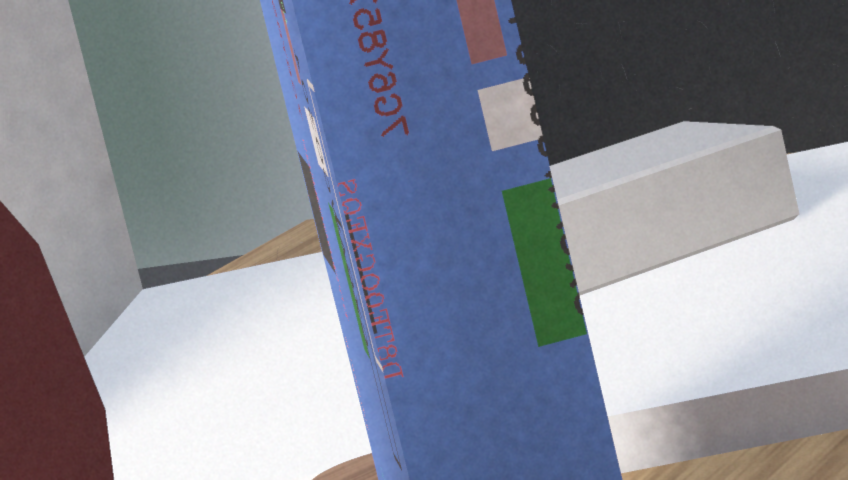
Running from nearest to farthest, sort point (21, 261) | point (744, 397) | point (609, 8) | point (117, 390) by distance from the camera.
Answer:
point (21, 261), point (744, 397), point (117, 390), point (609, 8)

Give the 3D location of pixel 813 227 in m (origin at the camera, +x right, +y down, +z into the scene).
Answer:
(0.112, -0.004, 0.958)

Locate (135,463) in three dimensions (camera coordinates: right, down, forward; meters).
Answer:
(-0.076, 0.059, 0.871)

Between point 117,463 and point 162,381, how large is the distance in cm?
8.8

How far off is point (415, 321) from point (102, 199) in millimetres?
482

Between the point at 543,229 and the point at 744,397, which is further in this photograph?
the point at 744,397

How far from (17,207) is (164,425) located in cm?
11.1

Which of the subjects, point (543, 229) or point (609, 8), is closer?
point (543, 229)

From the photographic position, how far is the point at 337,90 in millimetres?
605

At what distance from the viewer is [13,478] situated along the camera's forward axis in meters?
0.411

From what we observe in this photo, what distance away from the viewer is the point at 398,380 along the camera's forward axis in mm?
615

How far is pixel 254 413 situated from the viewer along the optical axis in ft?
2.937

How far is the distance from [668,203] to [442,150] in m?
0.350

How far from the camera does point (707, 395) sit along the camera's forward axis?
801 millimetres

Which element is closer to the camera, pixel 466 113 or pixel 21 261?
pixel 21 261

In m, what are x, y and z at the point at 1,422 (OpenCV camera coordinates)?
(-0.052, 0.023, 0.411)

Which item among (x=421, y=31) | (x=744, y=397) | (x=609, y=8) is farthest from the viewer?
(x=609, y=8)

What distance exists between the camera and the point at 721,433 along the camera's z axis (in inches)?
31.57

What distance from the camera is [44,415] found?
1.375ft

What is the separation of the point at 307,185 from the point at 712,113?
66.1 centimetres

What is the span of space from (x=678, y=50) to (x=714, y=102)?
1.00 inches

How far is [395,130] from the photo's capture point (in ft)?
1.993

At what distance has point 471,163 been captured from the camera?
0.610 metres
